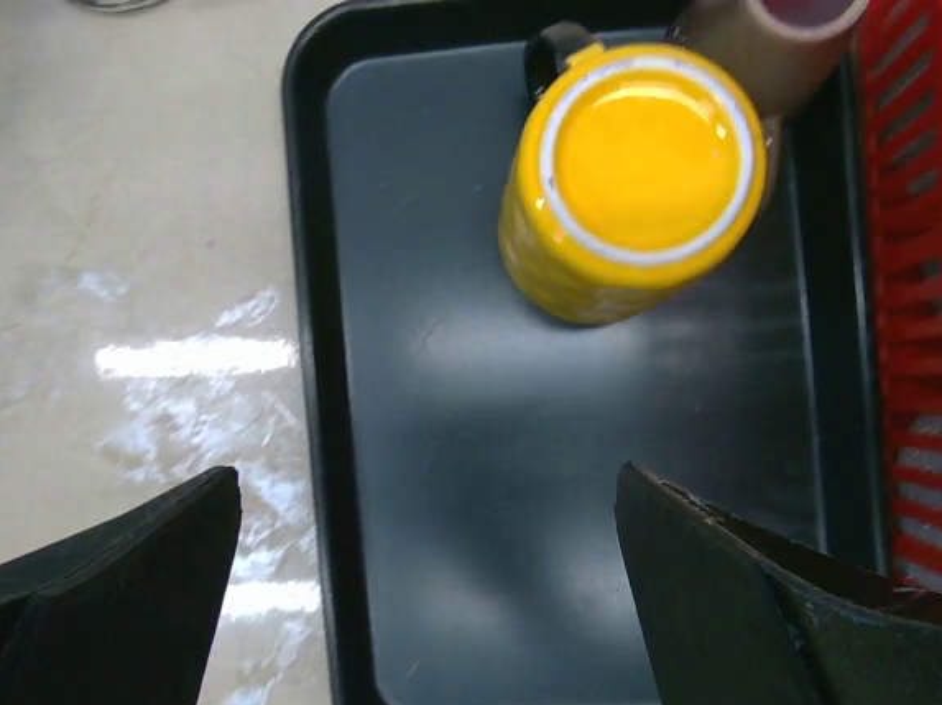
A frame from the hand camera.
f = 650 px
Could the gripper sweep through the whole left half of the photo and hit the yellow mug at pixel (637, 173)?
No.

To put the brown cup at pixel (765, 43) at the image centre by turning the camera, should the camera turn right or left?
Right.

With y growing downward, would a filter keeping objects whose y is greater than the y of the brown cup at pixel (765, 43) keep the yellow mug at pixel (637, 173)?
Yes.

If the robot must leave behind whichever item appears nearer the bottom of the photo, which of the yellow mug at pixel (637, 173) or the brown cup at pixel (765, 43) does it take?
The brown cup.

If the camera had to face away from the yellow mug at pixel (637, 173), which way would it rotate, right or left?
Left.

